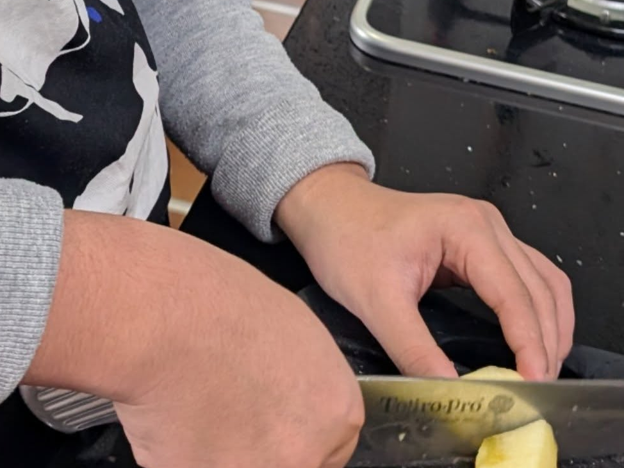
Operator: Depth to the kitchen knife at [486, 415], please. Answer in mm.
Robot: 678 mm
